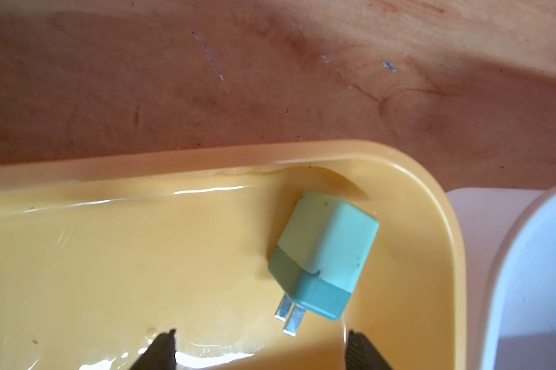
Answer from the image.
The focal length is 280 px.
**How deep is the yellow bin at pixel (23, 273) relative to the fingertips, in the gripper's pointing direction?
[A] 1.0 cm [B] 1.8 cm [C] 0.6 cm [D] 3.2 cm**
D

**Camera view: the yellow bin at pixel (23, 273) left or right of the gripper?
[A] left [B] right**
A

